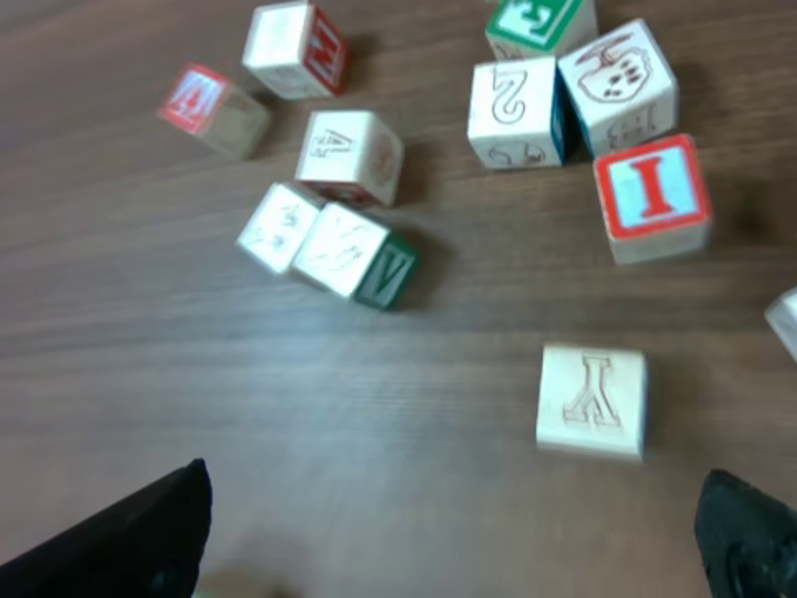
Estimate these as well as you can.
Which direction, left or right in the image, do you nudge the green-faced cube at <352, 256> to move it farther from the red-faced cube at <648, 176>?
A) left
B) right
A
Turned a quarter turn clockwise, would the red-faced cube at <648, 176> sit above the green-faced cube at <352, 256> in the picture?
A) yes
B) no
B
